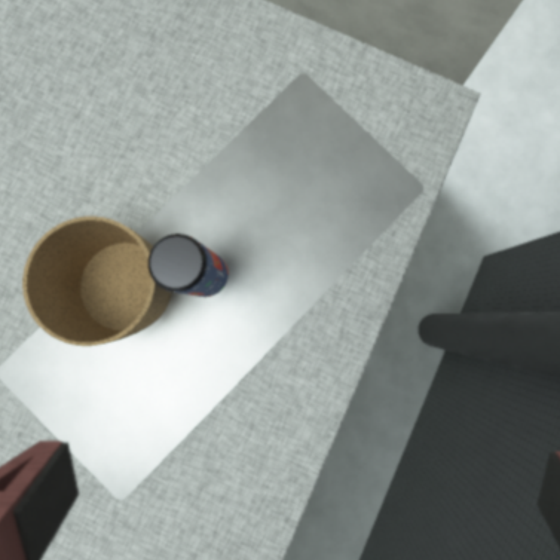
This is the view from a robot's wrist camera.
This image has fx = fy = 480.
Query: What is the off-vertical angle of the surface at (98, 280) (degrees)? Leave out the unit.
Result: 90
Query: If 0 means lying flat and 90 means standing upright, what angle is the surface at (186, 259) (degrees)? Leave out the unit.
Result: 0
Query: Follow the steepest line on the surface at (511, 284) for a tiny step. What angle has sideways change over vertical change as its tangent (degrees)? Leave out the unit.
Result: 0
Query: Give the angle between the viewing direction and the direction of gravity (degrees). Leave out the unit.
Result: 5
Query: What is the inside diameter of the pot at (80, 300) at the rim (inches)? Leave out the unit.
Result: 4.6
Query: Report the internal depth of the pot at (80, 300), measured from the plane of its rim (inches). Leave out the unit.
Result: 3.7
